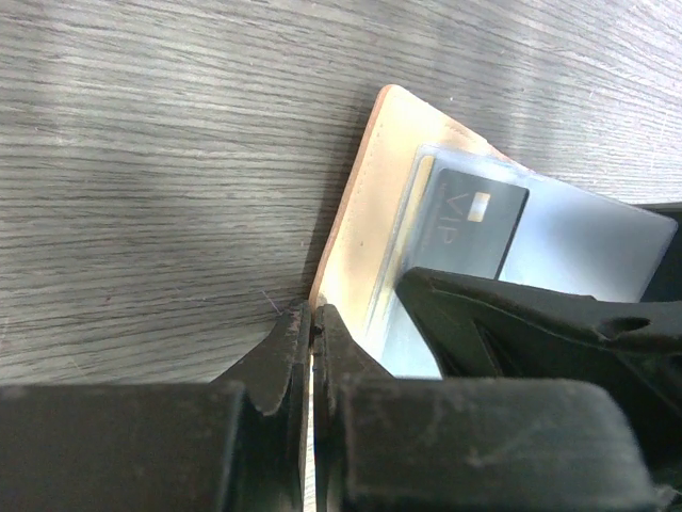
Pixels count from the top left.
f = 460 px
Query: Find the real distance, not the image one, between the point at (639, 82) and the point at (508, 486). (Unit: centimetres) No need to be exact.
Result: About 30 centimetres
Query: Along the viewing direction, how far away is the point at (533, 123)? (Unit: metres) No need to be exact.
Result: About 0.21 metres
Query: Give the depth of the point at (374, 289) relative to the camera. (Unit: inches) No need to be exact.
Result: About 6 inches
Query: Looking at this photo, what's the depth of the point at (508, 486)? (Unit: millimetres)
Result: About 30 millimetres
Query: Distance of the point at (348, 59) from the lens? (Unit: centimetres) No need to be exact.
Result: About 14 centimetres
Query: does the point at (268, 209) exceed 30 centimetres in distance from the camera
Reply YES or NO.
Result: NO
